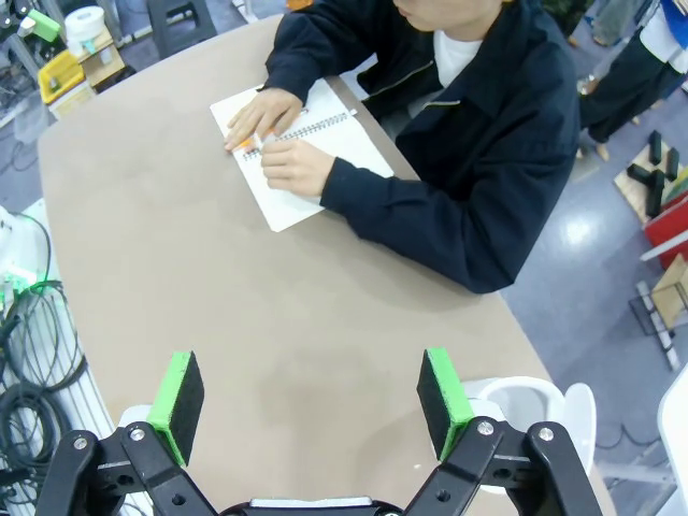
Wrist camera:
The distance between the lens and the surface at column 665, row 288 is 131 cm.
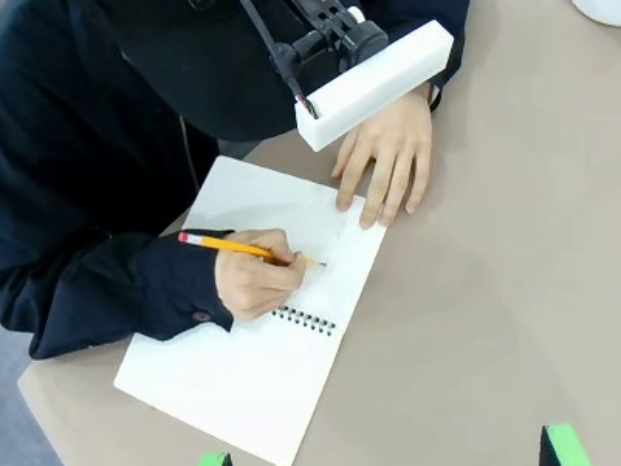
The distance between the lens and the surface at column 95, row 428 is 54 cm.
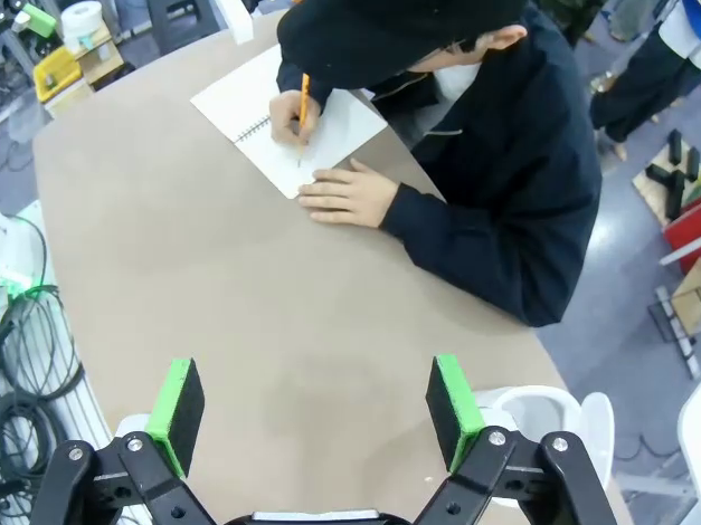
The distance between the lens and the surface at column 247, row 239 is 56 cm.
